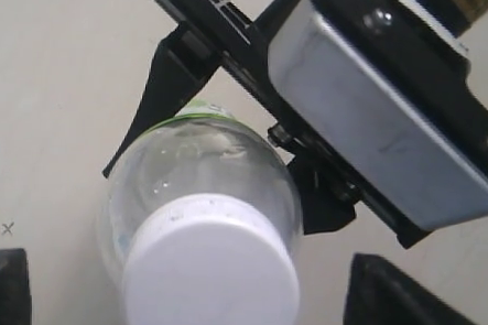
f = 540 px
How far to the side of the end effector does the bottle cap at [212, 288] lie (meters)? right by 0.003 m
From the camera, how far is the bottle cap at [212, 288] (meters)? roughly 0.106 m
